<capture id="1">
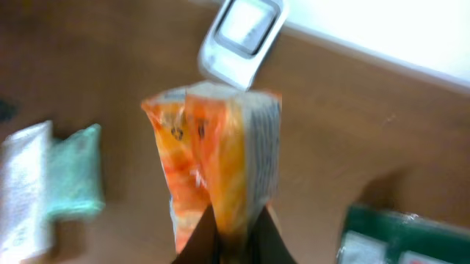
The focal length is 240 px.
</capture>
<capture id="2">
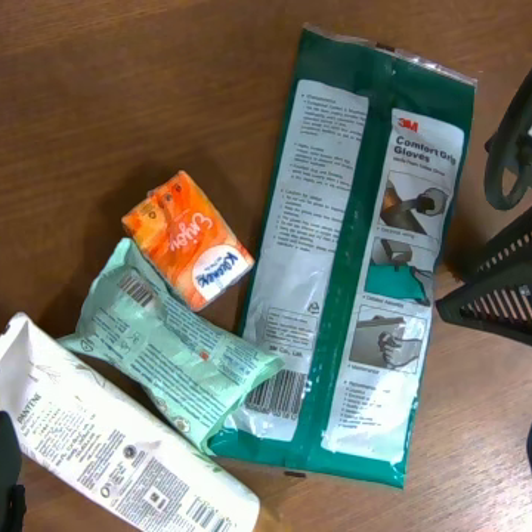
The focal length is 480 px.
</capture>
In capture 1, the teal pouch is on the left.
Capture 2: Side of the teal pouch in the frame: right.
